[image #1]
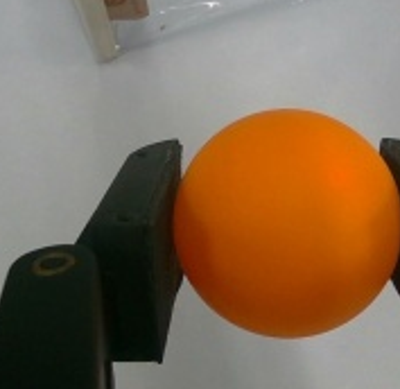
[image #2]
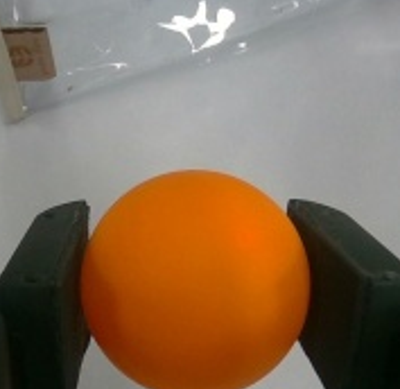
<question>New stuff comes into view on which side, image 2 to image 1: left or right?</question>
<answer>left</answer>
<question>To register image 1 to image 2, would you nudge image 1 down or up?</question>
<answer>down</answer>
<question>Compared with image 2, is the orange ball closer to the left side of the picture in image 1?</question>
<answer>no</answer>
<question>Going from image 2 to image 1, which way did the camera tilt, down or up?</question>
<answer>down</answer>
